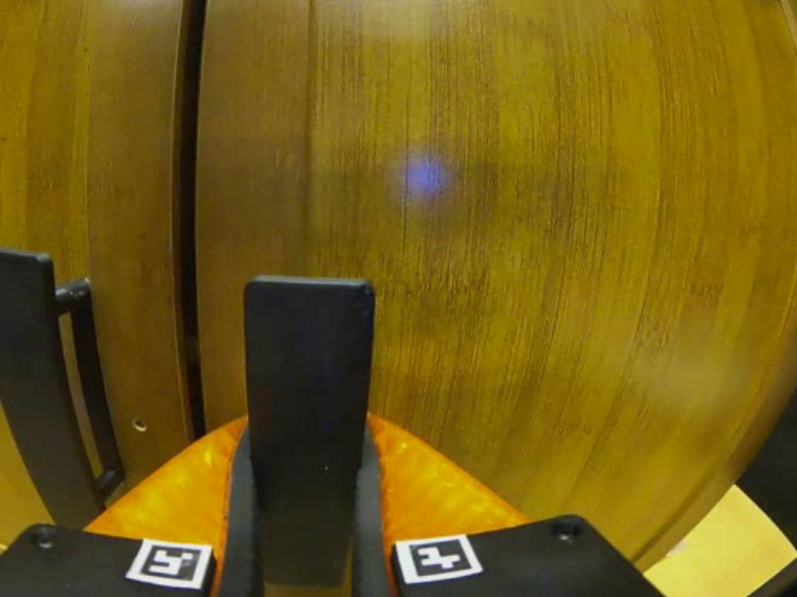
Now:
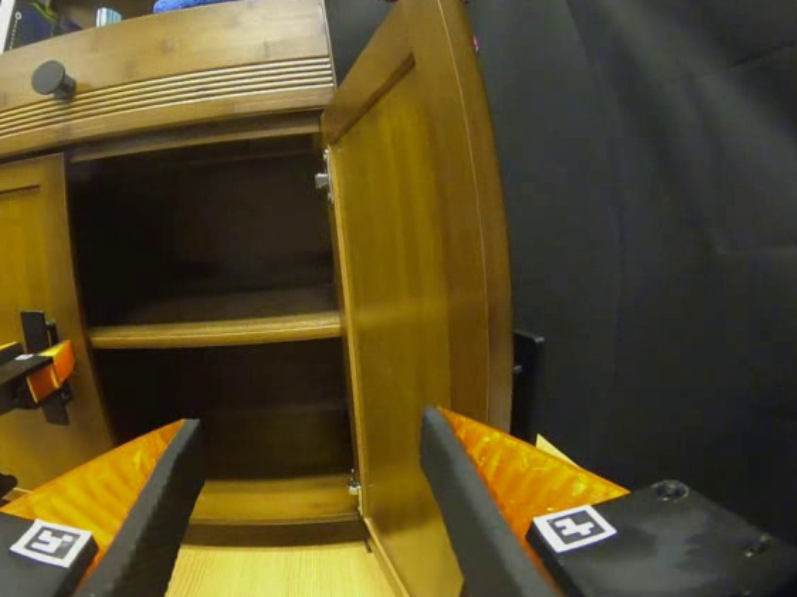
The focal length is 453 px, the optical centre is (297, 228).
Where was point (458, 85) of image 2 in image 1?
moved
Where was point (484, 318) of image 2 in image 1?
moved
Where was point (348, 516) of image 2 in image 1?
hidden
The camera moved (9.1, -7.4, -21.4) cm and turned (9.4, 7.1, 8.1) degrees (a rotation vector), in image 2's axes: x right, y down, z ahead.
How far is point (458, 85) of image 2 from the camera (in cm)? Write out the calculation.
Match in image 1: it moved, so can't triangulate
Depth by eye ≈ 14.6 cm
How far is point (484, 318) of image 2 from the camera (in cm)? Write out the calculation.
Match in image 1: it moved, so can't triangulate
Depth by eye ≈ 14.8 cm
